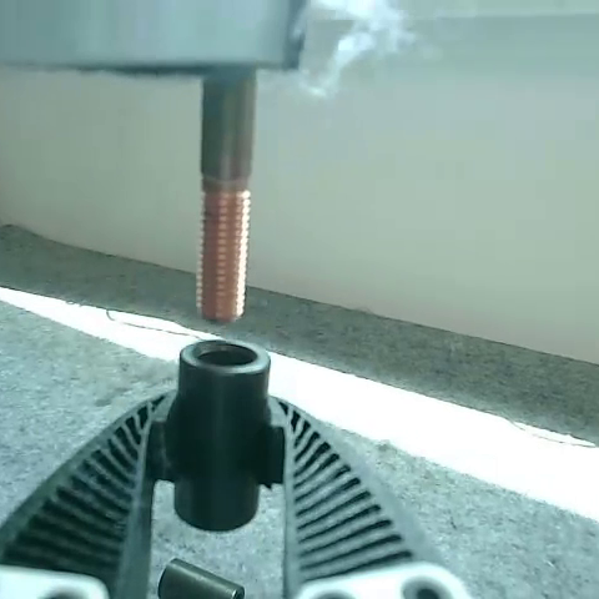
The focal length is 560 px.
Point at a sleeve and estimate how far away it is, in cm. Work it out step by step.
Location: (222, 374)
Endpoints: (212, 341), (228, 530)
Size in the image = √((228 - 212)² + (530 - 341)²) = 190 px
True size ≈ 4.0 cm
Depth = focal length × true size / size in the image = 560 × 4.0 / 190 = 11.8 cm
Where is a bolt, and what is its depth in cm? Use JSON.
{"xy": [225, 256], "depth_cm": 10.5}
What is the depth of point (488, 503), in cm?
30.5
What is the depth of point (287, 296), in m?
0.556
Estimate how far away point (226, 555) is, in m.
0.275
